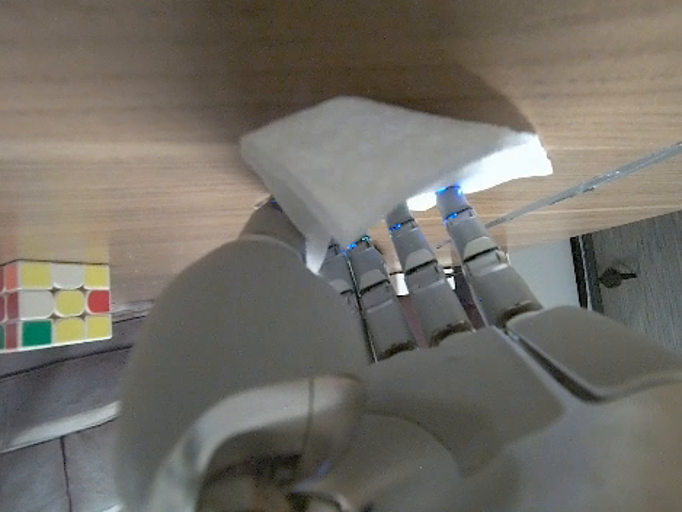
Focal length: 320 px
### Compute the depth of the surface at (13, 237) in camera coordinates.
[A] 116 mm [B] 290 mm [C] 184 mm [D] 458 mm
[C] 184 mm

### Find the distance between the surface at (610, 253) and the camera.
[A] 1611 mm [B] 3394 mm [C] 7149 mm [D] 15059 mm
[A] 1611 mm

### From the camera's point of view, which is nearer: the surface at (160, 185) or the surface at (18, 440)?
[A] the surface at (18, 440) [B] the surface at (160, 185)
[B] the surface at (160, 185)

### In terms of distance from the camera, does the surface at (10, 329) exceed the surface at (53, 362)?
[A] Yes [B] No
[B] No

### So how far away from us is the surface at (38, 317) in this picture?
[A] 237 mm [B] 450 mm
[A] 237 mm

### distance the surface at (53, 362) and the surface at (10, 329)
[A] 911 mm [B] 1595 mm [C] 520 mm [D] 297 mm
[C] 520 mm

